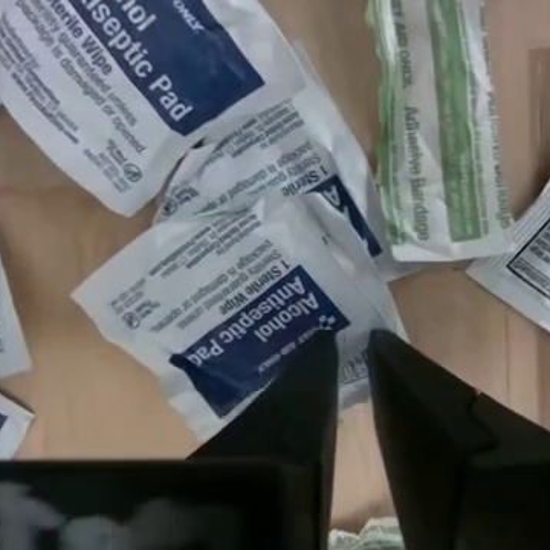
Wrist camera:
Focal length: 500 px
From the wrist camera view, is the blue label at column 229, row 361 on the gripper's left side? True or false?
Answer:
True
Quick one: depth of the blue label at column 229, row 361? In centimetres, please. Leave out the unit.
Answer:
11
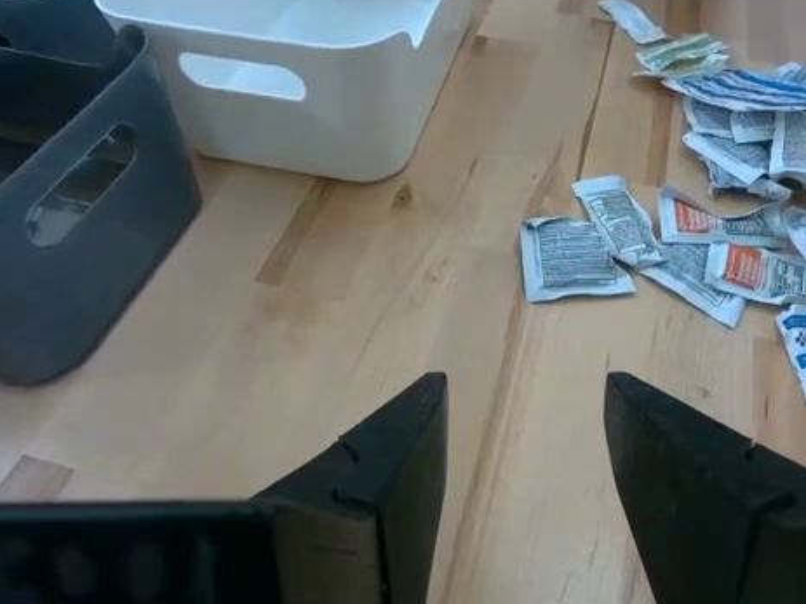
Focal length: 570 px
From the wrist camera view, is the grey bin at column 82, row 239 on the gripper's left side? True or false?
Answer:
True
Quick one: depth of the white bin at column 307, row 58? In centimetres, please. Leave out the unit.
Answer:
22
